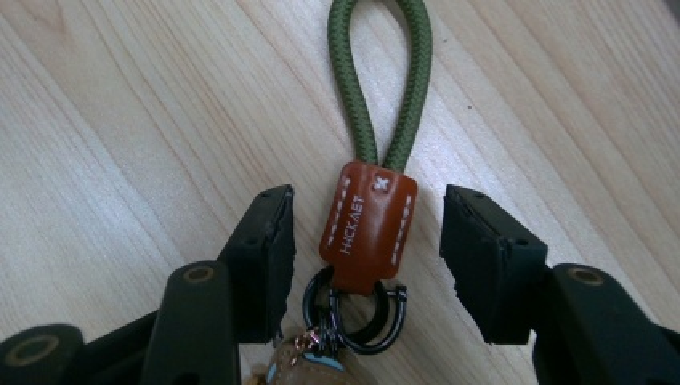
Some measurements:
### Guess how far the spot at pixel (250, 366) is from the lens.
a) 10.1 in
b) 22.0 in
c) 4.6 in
c) 4.6 in

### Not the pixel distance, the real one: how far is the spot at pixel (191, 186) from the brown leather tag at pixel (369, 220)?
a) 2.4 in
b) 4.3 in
a) 2.4 in

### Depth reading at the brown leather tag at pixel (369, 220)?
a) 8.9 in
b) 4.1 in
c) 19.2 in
b) 4.1 in

